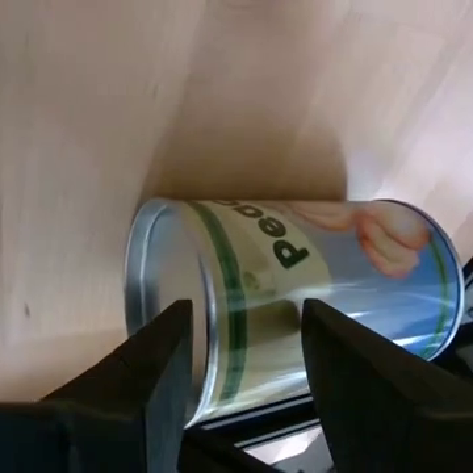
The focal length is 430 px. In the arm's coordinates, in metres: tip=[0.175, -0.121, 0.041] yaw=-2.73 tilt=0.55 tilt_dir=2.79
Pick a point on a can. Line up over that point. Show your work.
Can: at (245, 256)
Spot straight below the gripper: (245, 315)
Error right in the picture ≈ 0.005 m
Error up in the picture ≈ 0.009 m
Picture right, in the arm's axes = (cos(yaw), sin(yaw)) = (cos(-2.73), sin(-2.73)) = (-0.916, -0.400)
Picture up, in the arm's axes = (-sin(yaw), cos(yaw)) = (0.400, -0.916)
Move = error right × picture right + error up × picture up = 0.005 × (-0.916, -0.400) + 0.009 × (0.400, -0.916) = (-0.001, -0.010) m
New position = tip + move = (0.175, -0.121) + (-0.001, -0.010) = (0.174, -0.131) m
Distance to move = √((-0.001)² + (-0.010)²) = 0.010 m
Lined up to begin with (within 0.02 m)? 0.010 < 0.02, so yes
